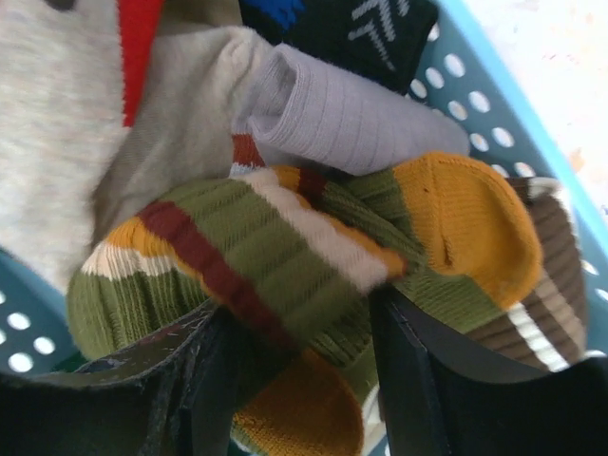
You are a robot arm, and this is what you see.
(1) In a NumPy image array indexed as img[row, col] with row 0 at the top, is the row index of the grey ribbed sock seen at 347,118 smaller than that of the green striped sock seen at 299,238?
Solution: Yes
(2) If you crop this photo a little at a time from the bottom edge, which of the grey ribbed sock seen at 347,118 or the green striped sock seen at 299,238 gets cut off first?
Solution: The green striped sock
